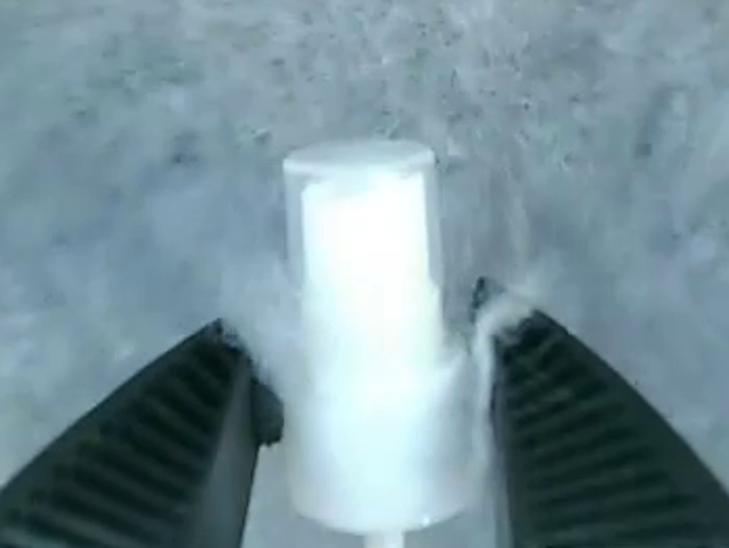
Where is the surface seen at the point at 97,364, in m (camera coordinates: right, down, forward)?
(-0.044, 0.015, 0.155)

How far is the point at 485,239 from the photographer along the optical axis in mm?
145

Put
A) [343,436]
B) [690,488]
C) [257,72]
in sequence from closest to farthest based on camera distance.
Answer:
[690,488]
[343,436]
[257,72]

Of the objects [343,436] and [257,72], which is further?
[257,72]

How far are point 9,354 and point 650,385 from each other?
10.4 cm

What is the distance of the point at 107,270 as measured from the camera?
148 millimetres

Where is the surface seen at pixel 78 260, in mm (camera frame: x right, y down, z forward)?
(-45, -2, 147)

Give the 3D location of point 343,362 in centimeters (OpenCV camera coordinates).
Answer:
(-0.2, 1.0, 11.2)

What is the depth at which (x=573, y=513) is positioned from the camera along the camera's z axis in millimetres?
88

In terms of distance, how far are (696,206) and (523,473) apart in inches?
2.56

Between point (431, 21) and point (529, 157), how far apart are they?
0.082ft

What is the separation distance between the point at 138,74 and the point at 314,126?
0.027 metres

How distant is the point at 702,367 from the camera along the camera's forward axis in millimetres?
154

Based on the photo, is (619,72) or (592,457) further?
(619,72)

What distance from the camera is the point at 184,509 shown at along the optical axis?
0.307ft

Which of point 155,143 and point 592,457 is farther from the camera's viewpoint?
point 155,143

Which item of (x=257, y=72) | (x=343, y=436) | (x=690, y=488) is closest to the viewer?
(x=690, y=488)

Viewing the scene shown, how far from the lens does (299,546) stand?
171 millimetres

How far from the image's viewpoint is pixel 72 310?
151mm

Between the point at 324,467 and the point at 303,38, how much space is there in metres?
0.059

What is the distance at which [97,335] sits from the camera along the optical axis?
15.3 cm

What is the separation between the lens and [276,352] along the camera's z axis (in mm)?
118
